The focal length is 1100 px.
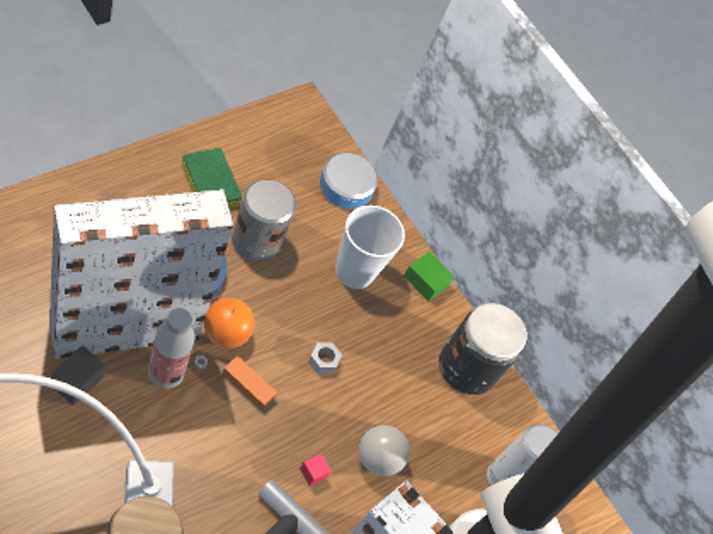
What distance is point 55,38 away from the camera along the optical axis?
101.02 inches

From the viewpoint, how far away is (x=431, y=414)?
5.025ft

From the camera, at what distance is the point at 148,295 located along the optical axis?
134.4 centimetres

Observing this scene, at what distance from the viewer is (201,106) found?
257.4cm

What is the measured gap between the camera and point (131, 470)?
133.3 cm

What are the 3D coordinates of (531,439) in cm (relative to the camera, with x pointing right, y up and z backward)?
(21.9, -21.7, -139.7)

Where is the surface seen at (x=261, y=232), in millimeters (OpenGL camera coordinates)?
(-132, 48, -1515)

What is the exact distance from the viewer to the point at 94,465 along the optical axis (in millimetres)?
1365

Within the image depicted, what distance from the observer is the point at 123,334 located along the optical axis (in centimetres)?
141.7

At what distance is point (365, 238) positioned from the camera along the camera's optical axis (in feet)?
5.258

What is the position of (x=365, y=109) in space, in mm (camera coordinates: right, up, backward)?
(19, 383, -2697)

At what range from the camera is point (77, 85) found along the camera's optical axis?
8.239 feet
